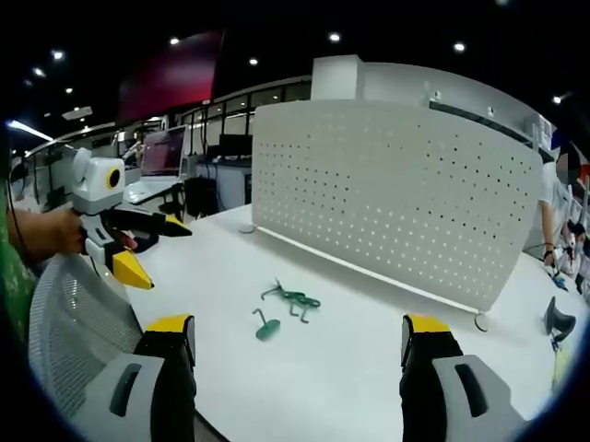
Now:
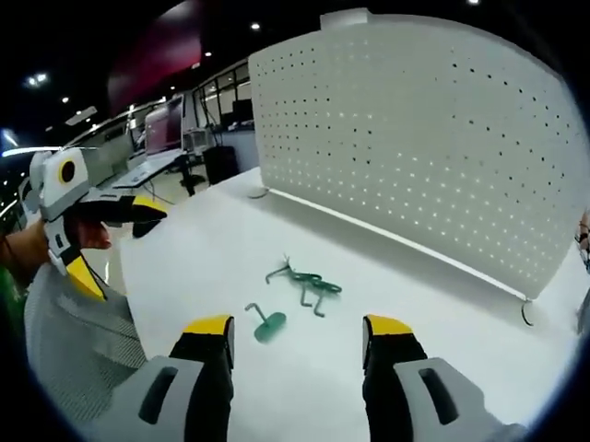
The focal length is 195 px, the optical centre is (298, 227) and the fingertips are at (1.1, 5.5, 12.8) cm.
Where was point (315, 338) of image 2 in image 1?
[303, 339]
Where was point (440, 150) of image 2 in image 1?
[407, 204]
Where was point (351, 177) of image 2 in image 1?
[328, 222]
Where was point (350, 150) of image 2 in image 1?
[330, 201]
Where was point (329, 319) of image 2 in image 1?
[312, 325]
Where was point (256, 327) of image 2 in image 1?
[258, 328]
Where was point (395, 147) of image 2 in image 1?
[368, 200]
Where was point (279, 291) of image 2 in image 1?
[272, 305]
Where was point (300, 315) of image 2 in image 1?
[290, 322]
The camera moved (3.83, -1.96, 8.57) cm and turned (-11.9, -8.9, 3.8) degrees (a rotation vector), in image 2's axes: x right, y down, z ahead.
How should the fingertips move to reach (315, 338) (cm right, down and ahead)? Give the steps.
Same point in image 1: (303, 339)
Lens distortion: large, but it has little effect on this depth
Corrected for the turn = (303, 339) rotated by (11.9, 8.9, -3.8) degrees = (338, 290)
Disparity in y = 290 - 338 = -48 px
Pixels from centre = 290 - 227 = 63 px
Depth = (focal length * move down - pixels from centre * move ahead) / disparity = (195 * (-1.96) - 63 * 8.57) / (-48) = (-382.2 - 539.91) / (-48) = -922.11 / (-48) = 19.2 cm
Right of the camera: about 1.9 cm
Down from the camera: about 12.4 cm
Offset = (right, down, depth) - fingertips = (1.9, 12.4, 19.2) - (1.1, 5.5, 12.8) = (0.8, 6.9, 6.4) cm
Between the fingers? no
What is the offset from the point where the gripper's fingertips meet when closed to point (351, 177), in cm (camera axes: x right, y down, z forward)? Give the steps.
Same point in image 1: (328, 222)
Lens distortion: too large to triangulate
Estimated depth: about 32.7 cm
Right of the camera: about 9.4 cm
Down from the camera: about -8.9 cm
Offset = (right, down, depth) - fingertips = (9.4, -8.9, 32.7) - (1.1, 5.5, 12.8) = (8.3, -14.4, 19.9) cm
Between the fingers? no
